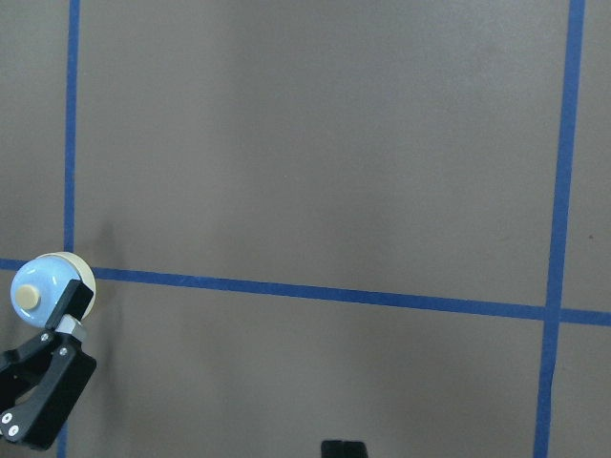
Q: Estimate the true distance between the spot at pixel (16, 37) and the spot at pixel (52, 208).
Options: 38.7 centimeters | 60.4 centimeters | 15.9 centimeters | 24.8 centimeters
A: 15.9 centimeters
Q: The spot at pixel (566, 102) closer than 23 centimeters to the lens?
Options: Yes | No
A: No
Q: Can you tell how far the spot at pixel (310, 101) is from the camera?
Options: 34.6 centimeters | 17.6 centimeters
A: 34.6 centimeters
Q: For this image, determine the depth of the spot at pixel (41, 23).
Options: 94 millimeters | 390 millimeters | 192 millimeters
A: 390 millimeters
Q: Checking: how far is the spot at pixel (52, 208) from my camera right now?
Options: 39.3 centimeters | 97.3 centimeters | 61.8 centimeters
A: 39.3 centimeters
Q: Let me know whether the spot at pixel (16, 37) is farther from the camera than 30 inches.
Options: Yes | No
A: No
